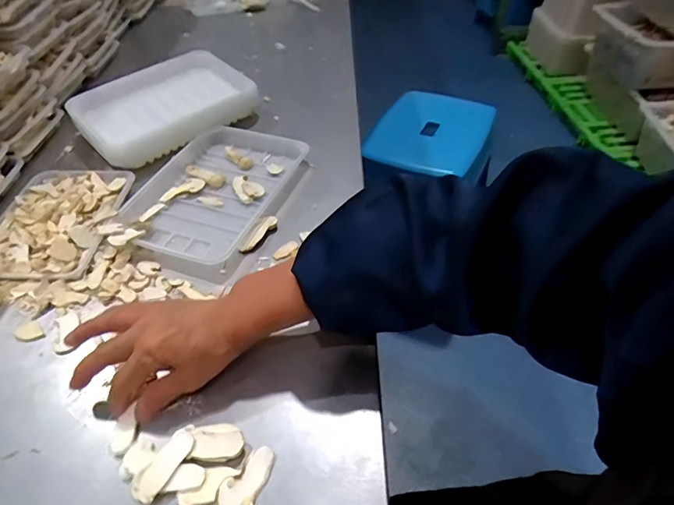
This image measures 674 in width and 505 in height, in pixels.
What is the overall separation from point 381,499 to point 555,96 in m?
2.031

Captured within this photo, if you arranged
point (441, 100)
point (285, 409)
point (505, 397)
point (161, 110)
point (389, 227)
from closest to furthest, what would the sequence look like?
point (389, 227)
point (285, 409)
point (161, 110)
point (505, 397)
point (441, 100)

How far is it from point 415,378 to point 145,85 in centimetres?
82.6

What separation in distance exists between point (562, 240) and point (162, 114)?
587mm

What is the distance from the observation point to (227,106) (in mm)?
674

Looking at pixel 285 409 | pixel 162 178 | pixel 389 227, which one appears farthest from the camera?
pixel 162 178

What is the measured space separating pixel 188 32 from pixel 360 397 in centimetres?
85.3

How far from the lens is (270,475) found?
347 millimetres

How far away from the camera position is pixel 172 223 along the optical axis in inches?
21.18

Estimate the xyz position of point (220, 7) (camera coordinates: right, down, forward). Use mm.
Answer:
(-252, -529, 972)

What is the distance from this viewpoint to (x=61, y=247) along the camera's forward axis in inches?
19.56

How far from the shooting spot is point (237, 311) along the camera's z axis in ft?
1.224

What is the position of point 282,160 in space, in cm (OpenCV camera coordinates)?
(-7.3, -12.3, 60.5)

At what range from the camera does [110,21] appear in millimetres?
866

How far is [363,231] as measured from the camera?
13.51 inches

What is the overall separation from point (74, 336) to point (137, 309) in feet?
0.176

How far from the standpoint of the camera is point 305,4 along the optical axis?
965 millimetres

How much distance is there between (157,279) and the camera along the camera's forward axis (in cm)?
47.9

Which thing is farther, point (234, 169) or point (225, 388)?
point (234, 169)

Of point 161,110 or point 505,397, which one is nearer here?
point 161,110

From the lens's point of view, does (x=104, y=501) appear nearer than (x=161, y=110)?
Yes

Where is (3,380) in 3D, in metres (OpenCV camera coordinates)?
(-0.305, 0.118, 0.413)

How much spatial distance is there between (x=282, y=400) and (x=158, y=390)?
102 mm
